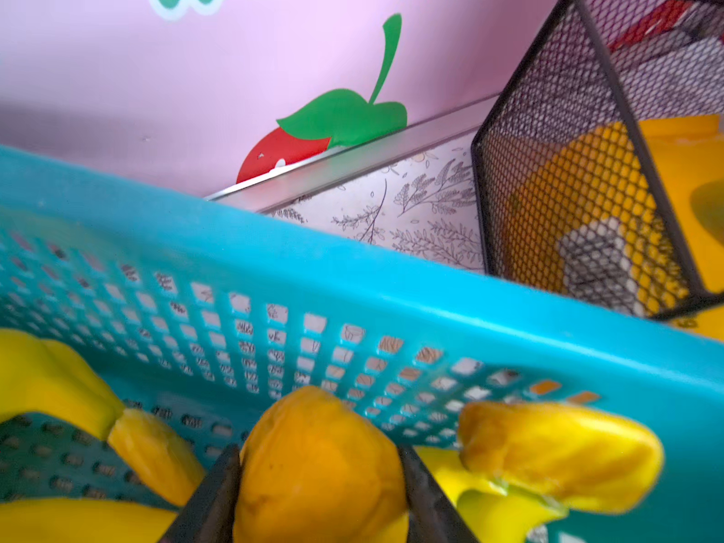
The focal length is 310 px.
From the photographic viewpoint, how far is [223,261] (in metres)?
0.069

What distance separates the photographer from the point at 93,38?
10.6cm

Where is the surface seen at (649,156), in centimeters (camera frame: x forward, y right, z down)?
(12.0, 9.6, -3.6)

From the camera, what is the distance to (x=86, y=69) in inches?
4.34

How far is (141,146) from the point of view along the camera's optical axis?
0.143m

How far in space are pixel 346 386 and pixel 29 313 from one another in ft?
0.433

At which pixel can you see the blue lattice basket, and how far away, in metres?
(368,281), 0.073 metres

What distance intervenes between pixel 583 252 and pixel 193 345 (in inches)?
6.33

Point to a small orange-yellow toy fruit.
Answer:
(317, 481)

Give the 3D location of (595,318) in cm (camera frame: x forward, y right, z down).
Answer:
(8.0, 5.4, 1.1)

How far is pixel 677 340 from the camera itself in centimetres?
8.2

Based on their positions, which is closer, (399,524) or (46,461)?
(399,524)

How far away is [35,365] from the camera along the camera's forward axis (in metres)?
0.094

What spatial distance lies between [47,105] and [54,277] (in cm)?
7.5

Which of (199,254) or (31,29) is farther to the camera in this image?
(31,29)

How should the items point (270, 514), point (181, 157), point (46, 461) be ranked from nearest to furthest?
point (270, 514) < point (46, 461) < point (181, 157)

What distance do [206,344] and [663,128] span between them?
0.194m

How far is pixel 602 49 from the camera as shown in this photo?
14.4cm

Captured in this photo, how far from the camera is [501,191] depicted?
7.78 inches
